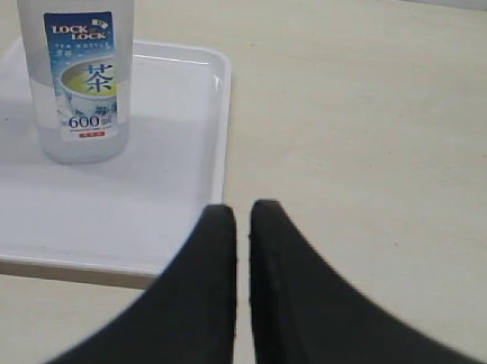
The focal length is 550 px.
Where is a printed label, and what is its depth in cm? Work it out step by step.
Location: (80, 39)
Endpoints: (52, 78), (114, 71)
Apparent span = √((114 − 52)² + (78 − 71)²) = 62 px
Physical span ≈ 3.7 cm
Depth = focal length × physical span / apparent span = 550 × 3.7 / 62 = 32.8 cm
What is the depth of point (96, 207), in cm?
36.2
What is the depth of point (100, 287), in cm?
31.6
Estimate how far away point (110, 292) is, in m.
0.314
